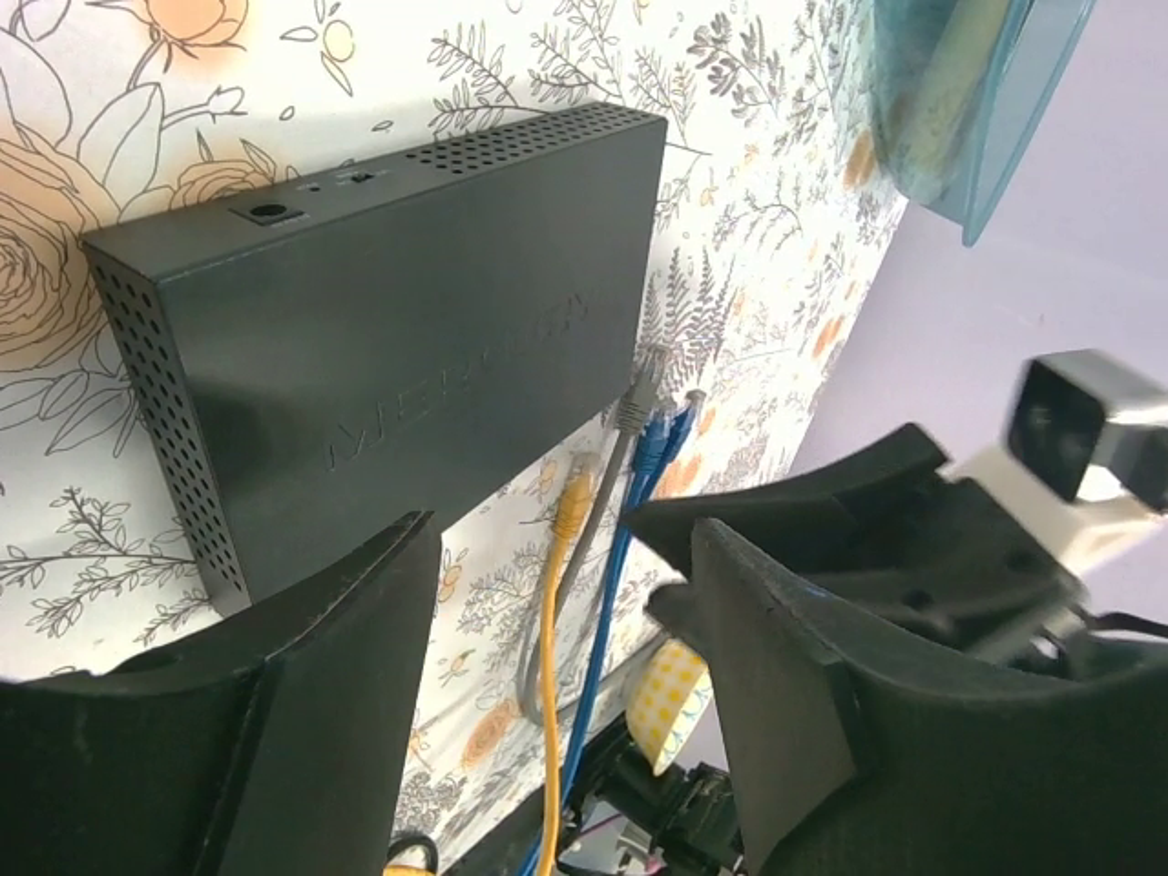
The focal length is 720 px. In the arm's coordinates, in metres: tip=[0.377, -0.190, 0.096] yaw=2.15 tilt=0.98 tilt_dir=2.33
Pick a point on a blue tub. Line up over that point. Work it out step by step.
Blue tub: at (968, 93)
Where the gripper would land: (385, 438)
Gap right in the image ~ 0.449 m
Gap up in the image ~ -0.017 m, ignoring height (the point only appears above the landing spot because of the viewpoint)
Image right, in the arm's axes = (cos(yaw), sin(yaw)) = (cos(2.15), sin(2.15)) = (-0.547, 0.837)
Image up, in the arm's axes = (-sin(yaw), cos(yaw)) = (-0.837, -0.547)
Move = gap right * image right + gap up * image up = 0.449 * (-0.547, 0.837) + (-0.017) * (-0.837, -0.547) = (-0.231, 0.385) m
Target = tip + move = (0.377, -0.190) + (-0.231, 0.385) = (0.146, 0.195) m
Distance to move = sqrt((-0.231)**2 + 0.385**2) = 0.449 m
Lined up before the move (within 0.02 m)? 0.449 >= 0.02, so no
